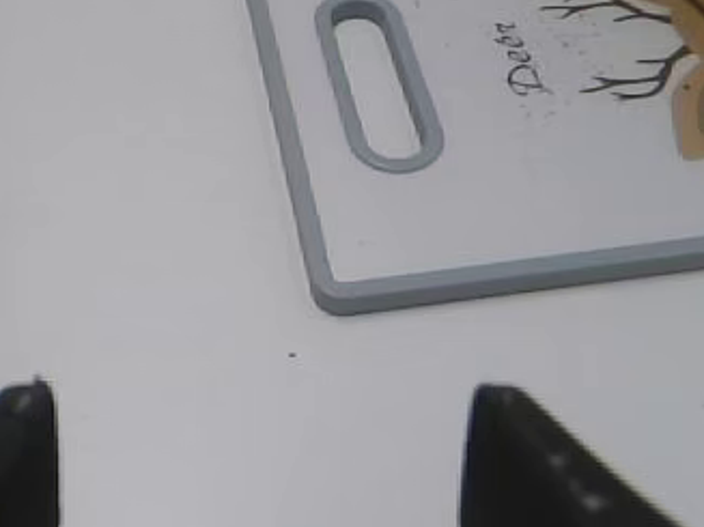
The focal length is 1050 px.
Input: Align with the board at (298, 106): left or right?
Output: Right.
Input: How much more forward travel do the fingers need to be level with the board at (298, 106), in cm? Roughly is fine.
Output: The board at (298, 106): 34 cm.
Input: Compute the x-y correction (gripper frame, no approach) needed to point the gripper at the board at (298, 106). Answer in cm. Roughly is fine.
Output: The gripper should go 2 cm right and 6 cm down.
